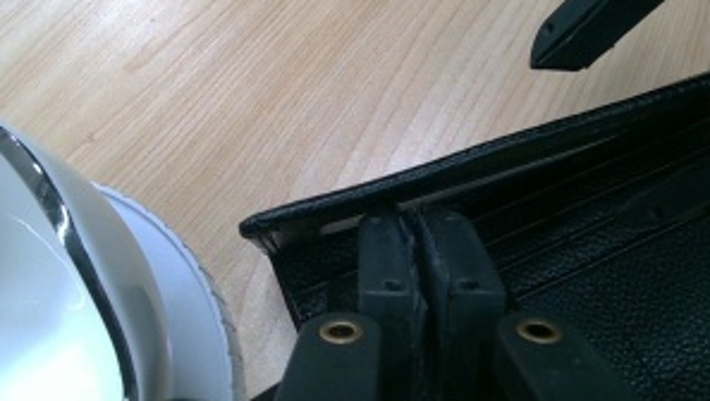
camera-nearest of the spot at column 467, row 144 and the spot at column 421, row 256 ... The spot at column 421, row 256.
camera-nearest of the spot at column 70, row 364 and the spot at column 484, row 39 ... The spot at column 70, row 364.
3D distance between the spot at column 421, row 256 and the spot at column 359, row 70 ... 14.5 centimetres.
